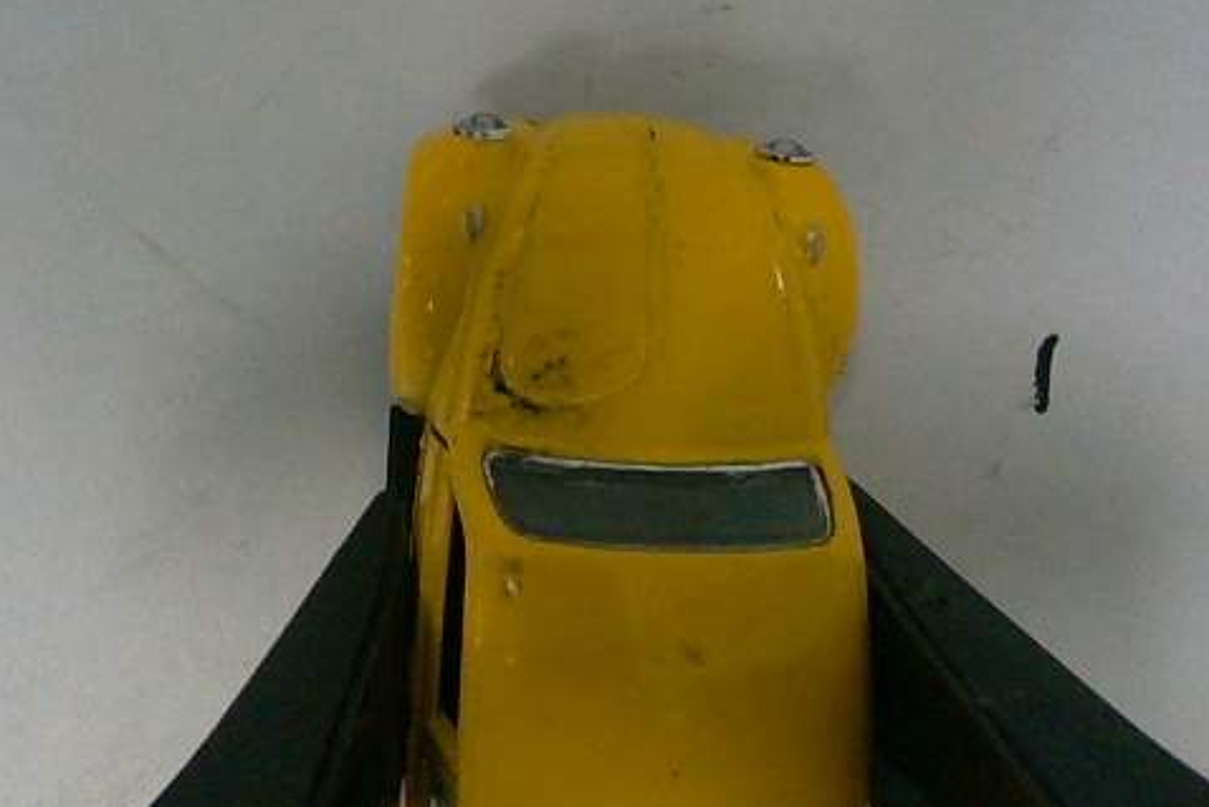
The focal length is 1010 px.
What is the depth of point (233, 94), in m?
0.110
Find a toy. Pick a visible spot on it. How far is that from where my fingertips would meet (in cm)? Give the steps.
Where the fingertips would meet: pixel (562, 511), depth ≈ 10.0 cm
Toy: pixel (648, 502), depth ≈ 8.1 cm
Forward = object depth - fingertip depth = 8.1 - 10.0 = -1.9 cm
Right of the fingertips ≈ 0.5 cm
Down from the fingertips ≈ -0.5 cm
Total distance = √(forward² + right² + down²) = √((-1.9)² + 0.5² + (-0.5)²) = 2.0 cm
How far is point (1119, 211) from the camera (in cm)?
12.6
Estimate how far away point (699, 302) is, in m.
0.087
